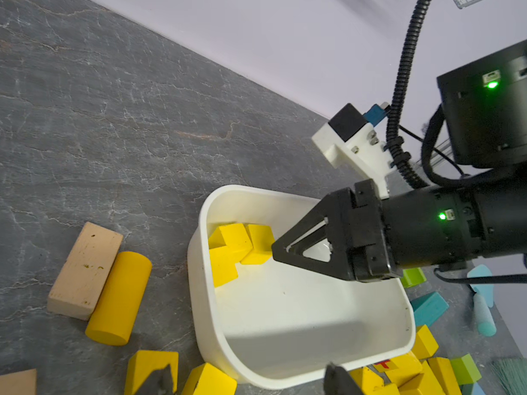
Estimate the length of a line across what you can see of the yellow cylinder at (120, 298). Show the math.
Real size ≈ 2.8 cm
Edges: (102, 292), (139, 305)
Size in pixels = √((139 − 102)² + (305 − 292)²) = 39 px
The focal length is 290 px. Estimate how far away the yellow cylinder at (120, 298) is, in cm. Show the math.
Depth = focal length × real size / size in pixels = 290 × 2.8 / 39 = 20.8 cm
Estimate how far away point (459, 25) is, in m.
0.553
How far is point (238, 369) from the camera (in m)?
0.198
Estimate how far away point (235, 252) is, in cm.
28.5
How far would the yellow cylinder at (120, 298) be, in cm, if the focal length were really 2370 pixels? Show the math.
Depth = focal length × real size / size in pixels = 2370 × 2.8 / 39 = 170.2 cm
